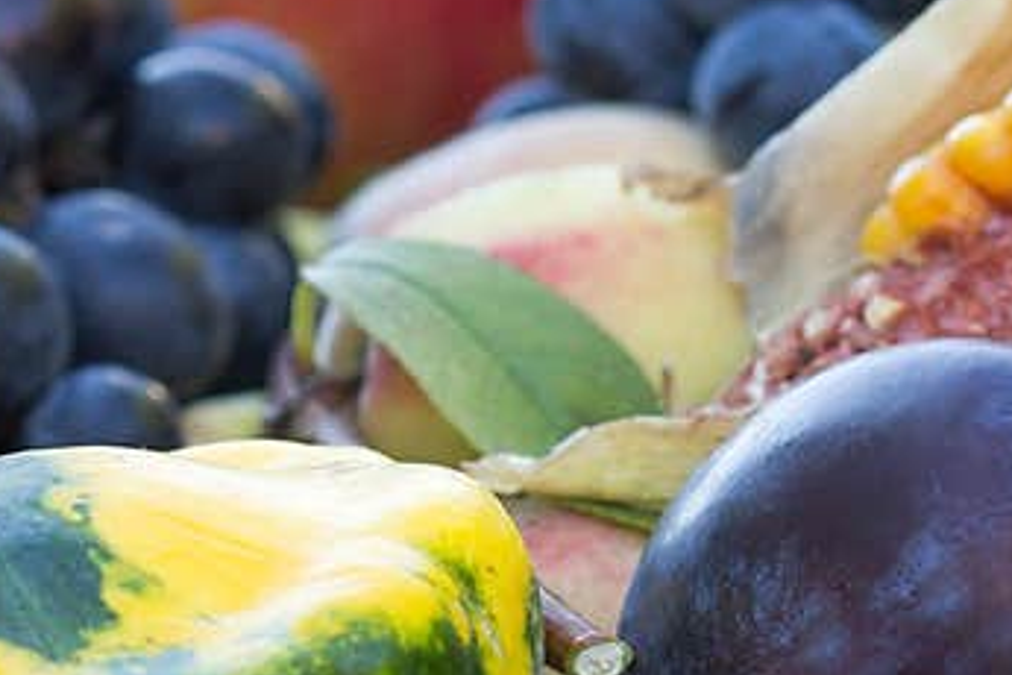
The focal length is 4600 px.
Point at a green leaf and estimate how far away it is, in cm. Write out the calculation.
Pixel: (485, 341)
Opposite edges: (324, 256), (655, 412)
Span in pixels = sqrt((655 - 324)**2 + (412 - 256)**2) = 366 px
True span ~ 3.2 cm
Depth = focal length * true span / span in pixels = 4600 * 3.2 / 366 = 40.2 cm
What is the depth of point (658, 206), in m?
0.42
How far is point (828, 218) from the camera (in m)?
0.41
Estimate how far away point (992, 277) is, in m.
0.39
